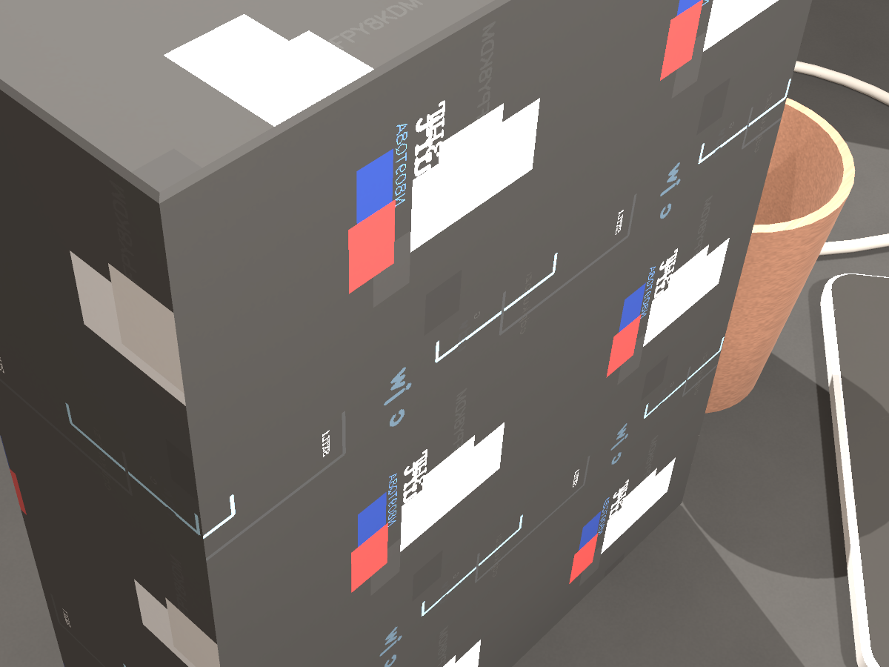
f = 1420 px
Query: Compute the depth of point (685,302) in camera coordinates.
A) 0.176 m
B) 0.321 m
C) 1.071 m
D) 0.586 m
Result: B
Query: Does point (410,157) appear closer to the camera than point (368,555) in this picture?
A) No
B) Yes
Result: B
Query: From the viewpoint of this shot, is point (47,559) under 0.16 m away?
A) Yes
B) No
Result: B
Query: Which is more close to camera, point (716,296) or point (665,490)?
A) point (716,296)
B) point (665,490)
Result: A
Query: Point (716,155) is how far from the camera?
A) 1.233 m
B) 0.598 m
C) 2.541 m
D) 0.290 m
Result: D
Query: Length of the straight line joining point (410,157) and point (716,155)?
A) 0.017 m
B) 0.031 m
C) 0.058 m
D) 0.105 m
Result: D
